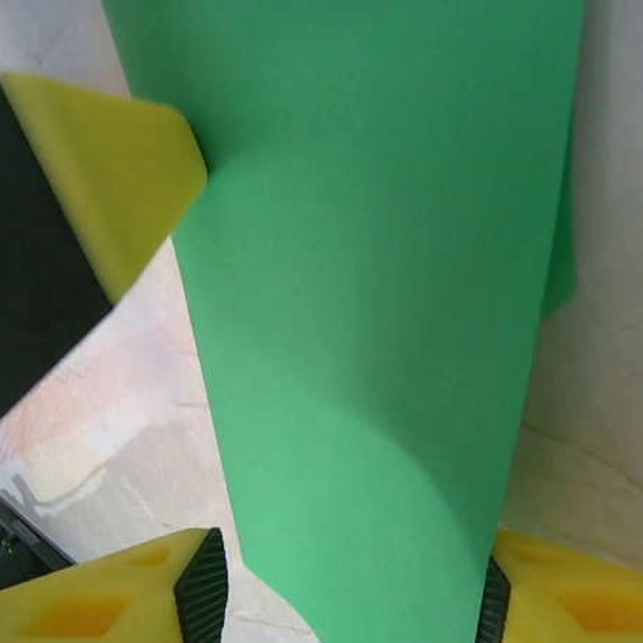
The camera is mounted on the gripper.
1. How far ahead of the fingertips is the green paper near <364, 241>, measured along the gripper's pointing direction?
The green paper near <364, 241>: 2.5 centimeters.
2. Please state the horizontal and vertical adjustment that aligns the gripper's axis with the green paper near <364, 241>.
You'd move 0.4 centimeters to the right and 4.6 centimeters up.
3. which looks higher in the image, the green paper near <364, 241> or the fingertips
In the image, the green paper near <364, 241> appears higher than the fingertips.
